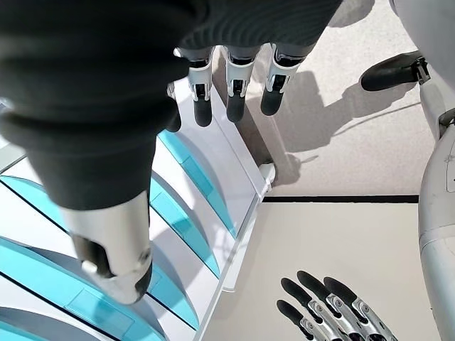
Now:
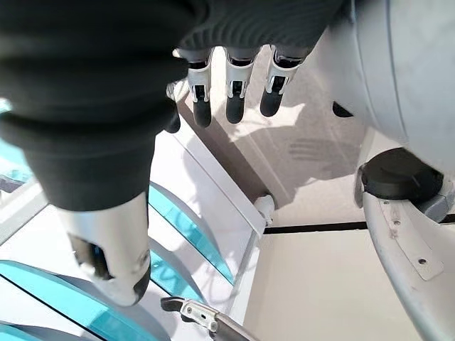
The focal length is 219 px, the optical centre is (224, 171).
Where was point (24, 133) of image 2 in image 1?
on the gripper
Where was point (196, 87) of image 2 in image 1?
on the gripper
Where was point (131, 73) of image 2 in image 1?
on the gripper
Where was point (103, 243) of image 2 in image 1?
on the gripper
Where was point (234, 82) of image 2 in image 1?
on the gripper
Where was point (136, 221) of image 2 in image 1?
on the gripper
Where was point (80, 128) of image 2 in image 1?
on the gripper
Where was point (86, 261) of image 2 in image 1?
on the gripper
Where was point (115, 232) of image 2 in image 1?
on the gripper
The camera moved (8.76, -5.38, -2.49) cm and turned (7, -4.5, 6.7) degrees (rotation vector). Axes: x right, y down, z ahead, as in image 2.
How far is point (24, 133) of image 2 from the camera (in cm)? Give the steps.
Same point in image 1: it moves with the camera, so can't triangulate
Estimated depth ~ 4.5 cm
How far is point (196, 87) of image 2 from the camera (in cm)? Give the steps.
Same point in image 1: it moves with the camera, so can't triangulate
Estimated depth ~ 14.1 cm
